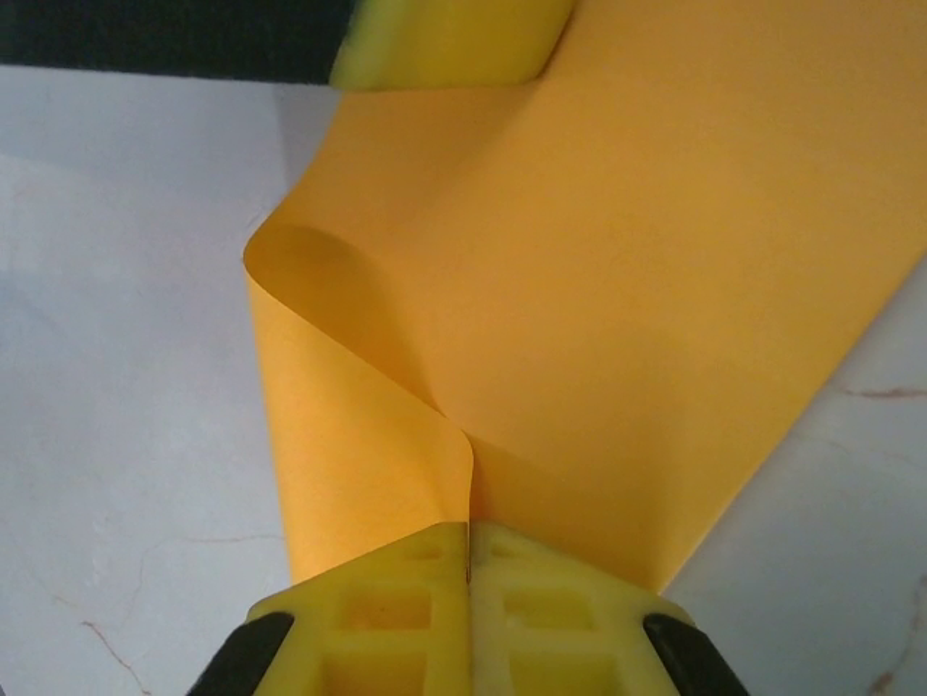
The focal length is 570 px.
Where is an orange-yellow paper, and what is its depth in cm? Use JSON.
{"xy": [613, 261], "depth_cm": 8.3}
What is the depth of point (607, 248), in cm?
8.4
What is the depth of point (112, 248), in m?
0.162
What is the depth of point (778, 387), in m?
0.072
